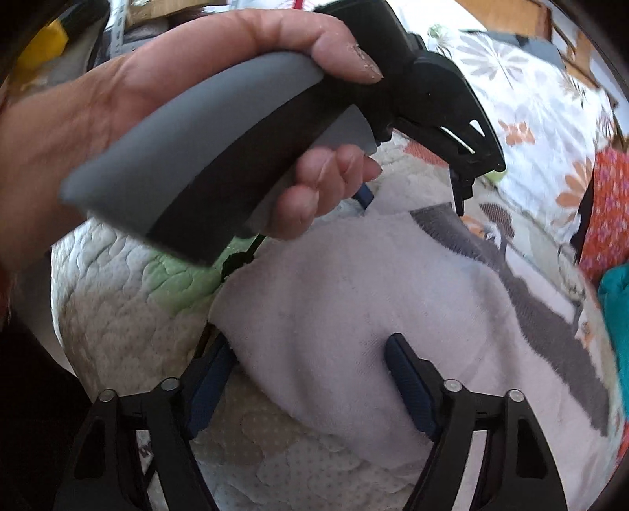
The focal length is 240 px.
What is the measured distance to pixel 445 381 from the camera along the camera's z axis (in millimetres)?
74

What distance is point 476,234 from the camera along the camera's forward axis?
0.204 metres

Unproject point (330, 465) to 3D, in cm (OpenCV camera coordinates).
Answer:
(0.9, 8.6, 8.1)

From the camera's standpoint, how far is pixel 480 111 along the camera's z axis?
0.082 metres

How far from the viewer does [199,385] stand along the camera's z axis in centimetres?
7.1

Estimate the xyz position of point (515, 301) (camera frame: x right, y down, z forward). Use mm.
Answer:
(181, 28, 155)

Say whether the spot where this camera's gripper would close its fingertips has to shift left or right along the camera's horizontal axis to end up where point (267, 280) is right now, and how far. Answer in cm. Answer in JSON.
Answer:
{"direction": "left", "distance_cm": 2.3}

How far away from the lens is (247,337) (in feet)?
0.347

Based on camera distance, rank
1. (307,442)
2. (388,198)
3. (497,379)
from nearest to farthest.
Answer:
(307,442) → (497,379) → (388,198)

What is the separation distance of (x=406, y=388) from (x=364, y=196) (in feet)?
0.531

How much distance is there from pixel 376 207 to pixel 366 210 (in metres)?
0.014

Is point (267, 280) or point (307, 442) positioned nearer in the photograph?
point (307, 442)

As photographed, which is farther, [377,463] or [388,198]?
[388,198]

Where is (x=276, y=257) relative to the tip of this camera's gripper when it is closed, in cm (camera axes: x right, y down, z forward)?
(-1.9, -4.4, 0.0)

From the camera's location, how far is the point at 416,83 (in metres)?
0.077

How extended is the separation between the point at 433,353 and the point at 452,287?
53 millimetres

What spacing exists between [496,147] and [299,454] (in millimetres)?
192

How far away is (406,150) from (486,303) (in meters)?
0.288

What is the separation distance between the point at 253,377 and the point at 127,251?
11.9 cm

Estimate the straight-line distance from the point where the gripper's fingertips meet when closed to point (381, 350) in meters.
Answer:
0.038

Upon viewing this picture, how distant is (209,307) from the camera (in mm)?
118

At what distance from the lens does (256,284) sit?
0.394 feet

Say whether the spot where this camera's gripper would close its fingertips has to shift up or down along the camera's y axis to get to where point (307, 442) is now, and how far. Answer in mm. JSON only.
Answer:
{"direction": "down", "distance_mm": 39}

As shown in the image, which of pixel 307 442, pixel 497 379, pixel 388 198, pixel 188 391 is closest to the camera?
pixel 188 391

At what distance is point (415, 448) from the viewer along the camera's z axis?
0.277 ft

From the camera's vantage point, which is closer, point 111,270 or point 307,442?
point 307,442

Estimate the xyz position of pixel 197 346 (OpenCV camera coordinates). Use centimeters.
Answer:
(-5.6, 3.7, 10.6)
